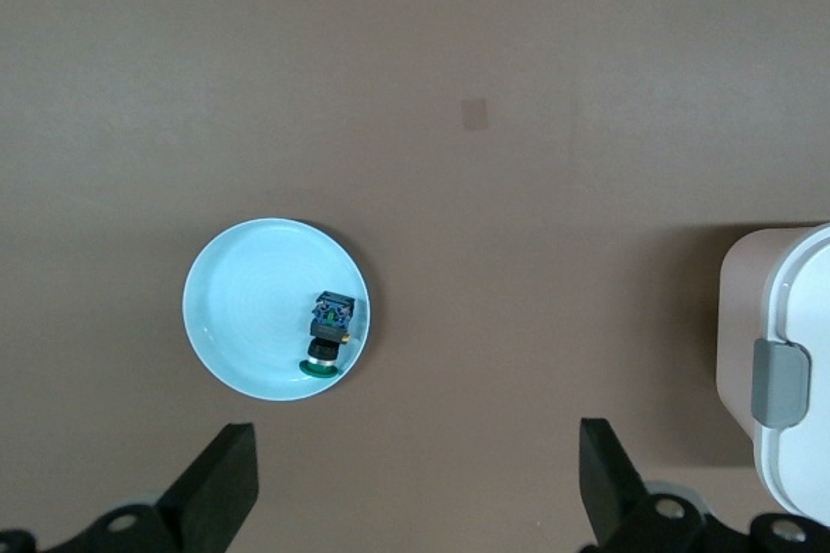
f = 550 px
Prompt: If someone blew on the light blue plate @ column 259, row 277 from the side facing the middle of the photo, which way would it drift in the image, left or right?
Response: left

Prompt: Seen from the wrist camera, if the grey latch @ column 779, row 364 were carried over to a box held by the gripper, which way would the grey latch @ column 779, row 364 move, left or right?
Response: left

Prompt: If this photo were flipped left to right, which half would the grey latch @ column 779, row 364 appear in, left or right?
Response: left

